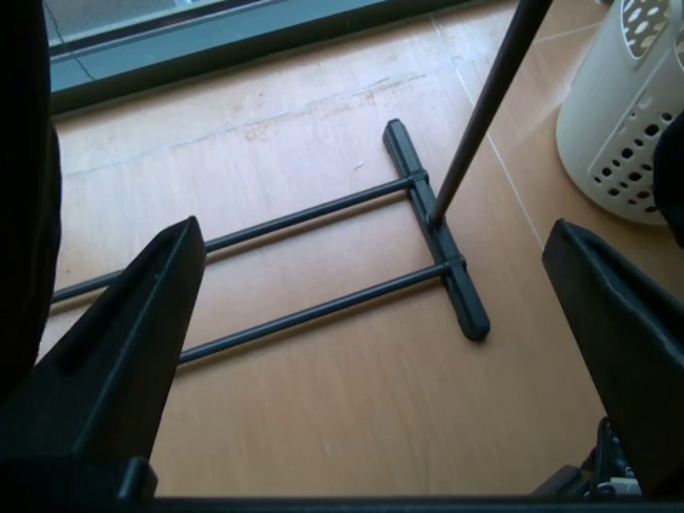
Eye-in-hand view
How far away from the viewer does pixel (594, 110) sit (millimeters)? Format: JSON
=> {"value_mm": 638}
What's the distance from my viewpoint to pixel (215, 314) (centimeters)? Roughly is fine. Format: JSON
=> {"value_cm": 73}
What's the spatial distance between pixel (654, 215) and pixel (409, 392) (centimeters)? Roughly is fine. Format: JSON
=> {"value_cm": 45}
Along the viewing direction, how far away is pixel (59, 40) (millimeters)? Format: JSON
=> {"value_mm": 809}
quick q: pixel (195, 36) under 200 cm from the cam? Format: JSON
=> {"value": true}
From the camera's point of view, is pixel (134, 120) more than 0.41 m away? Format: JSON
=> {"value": true}
